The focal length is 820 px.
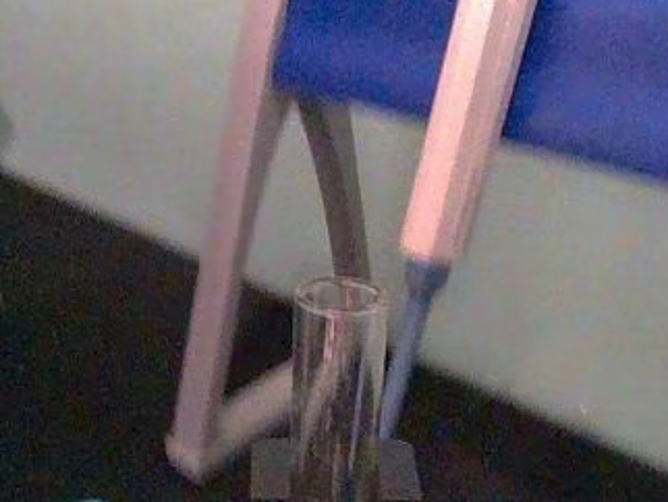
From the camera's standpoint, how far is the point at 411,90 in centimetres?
33.6

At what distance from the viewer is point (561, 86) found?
29.7 centimetres

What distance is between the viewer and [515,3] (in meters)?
0.281

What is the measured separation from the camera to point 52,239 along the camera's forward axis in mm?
682

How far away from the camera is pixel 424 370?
0.531m

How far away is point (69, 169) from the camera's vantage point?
0.752 metres

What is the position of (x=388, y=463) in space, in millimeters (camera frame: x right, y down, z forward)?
(10, 38, 151)

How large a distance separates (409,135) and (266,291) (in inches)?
7.23

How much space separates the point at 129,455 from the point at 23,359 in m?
0.125

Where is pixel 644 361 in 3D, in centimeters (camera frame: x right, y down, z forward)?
(16.5, 5.9, 44.7)

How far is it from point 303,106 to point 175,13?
22.2 cm

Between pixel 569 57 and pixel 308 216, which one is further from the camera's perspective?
pixel 308 216

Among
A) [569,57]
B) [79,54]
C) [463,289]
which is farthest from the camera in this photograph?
[79,54]

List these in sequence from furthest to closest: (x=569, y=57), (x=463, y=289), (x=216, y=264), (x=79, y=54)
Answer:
(x=79, y=54) → (x=463, y=289) → (x=216, y=264) → (x=569, y=57)

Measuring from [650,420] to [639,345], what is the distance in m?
0.044

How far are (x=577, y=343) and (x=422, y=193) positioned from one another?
21.0 cm

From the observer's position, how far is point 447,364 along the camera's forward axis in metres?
0.531

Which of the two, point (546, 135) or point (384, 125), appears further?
point (384, 125)

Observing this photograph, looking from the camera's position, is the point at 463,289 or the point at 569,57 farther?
the point at 463,289

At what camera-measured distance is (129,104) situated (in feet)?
2.171

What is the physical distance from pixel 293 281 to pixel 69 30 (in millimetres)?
298

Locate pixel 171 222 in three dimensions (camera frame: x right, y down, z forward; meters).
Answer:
(-0.136, -0.024, 0.677)

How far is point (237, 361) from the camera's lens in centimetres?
54.0
